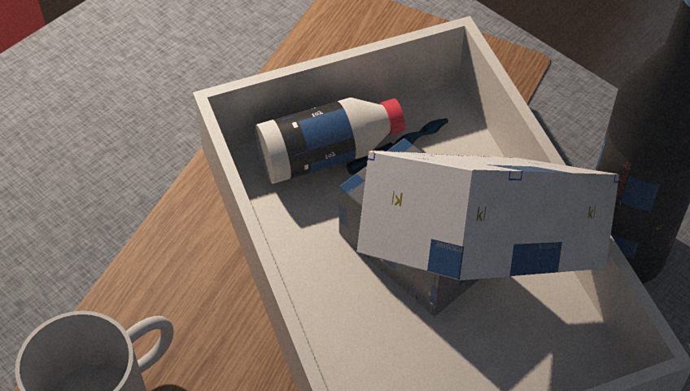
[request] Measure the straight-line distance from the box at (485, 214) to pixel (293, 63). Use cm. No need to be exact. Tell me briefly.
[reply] Estimated: 42 cm.
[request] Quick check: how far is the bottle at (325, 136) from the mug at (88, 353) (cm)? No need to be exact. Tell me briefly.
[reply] Around 27 cm, point to point.
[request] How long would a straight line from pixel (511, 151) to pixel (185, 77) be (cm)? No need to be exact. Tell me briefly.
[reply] roughly 32 cm
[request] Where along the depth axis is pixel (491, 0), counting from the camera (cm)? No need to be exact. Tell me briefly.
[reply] Pixel (491, 0) sits about 244 cm away.
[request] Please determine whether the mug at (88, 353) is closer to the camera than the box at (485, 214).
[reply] No
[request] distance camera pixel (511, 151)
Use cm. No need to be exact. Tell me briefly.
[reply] It's about 98 cm away.
